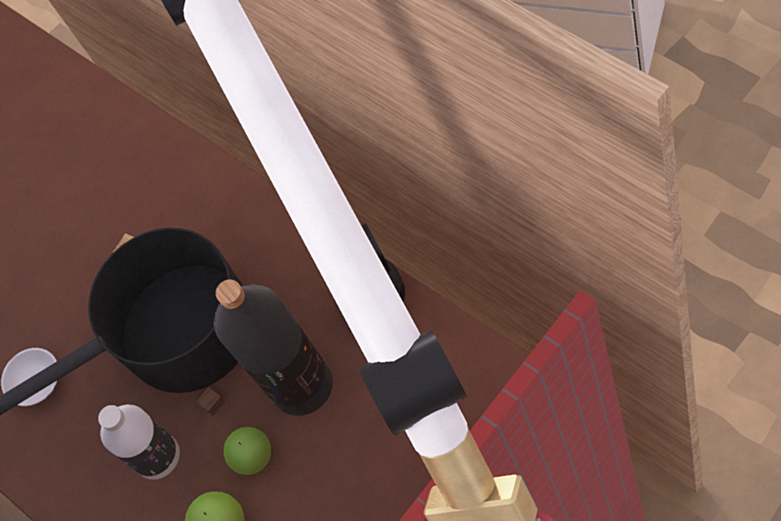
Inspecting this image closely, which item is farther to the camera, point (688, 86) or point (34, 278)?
point (688, 86)

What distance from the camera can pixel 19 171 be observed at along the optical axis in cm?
217.6

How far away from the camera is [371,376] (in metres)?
1.317

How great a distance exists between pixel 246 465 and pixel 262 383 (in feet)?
0.381

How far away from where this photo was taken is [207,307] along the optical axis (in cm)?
199.7

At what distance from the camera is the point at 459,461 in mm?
1361

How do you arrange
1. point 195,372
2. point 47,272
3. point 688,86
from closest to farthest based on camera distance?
point 195,372 < point 47,272 < point 688,86

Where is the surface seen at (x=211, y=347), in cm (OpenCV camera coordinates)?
(-23.5, 11.4, 187.2)

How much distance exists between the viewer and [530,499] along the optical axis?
4.632 ft

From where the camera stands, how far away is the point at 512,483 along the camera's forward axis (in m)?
1.396

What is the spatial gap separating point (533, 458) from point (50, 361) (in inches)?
29.34

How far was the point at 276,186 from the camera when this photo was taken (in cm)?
138.7

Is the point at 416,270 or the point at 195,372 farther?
the point at 416,270

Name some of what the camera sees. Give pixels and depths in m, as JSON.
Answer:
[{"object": "block", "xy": [211, 401], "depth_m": 1.915}]

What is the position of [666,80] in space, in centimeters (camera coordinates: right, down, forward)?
(57.3, -37.4, 294.6)

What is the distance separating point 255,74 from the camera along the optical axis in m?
1.390

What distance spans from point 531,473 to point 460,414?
334 mm

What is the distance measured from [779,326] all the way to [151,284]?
1249 mm
